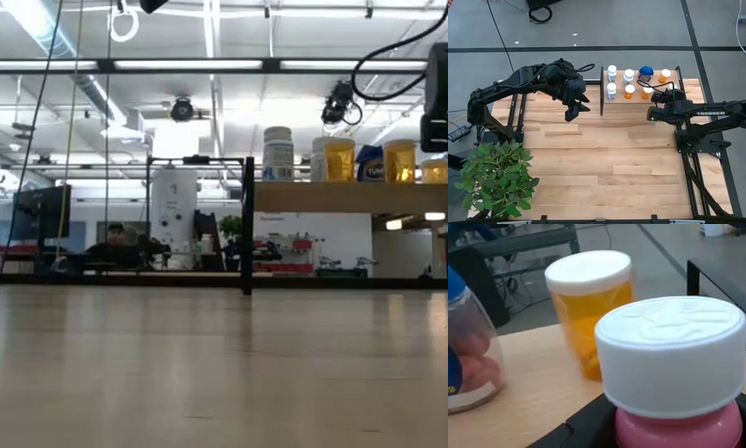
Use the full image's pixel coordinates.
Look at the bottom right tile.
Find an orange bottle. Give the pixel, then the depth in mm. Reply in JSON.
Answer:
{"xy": [590, 306], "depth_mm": 149}

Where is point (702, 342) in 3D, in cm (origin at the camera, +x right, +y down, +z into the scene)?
(2.3, 0.1, 6.0)

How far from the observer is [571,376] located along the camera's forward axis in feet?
0.610

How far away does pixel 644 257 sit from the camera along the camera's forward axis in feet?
10.225

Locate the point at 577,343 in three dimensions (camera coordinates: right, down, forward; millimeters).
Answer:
(-10, 5, 169)

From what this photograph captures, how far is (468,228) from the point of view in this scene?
293.9cm

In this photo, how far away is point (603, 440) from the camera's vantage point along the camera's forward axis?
0.075 m

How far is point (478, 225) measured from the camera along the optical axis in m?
2.917

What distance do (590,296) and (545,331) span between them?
0.100m

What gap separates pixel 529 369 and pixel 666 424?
0.479 feet

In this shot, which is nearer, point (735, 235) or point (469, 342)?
point (469, 342)

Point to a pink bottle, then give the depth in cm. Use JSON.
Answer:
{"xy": [675, 426], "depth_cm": 6.7}

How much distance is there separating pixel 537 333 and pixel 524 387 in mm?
61

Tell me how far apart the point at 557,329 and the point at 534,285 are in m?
2.910

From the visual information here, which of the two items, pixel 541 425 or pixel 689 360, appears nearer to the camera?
pixel 689 360

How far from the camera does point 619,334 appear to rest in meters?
0.069

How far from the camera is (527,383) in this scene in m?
0.189

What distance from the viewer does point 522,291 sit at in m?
2.967

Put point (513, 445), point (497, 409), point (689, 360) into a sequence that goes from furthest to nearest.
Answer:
point (497, 409) > point (513, 445) > point (689, 360)
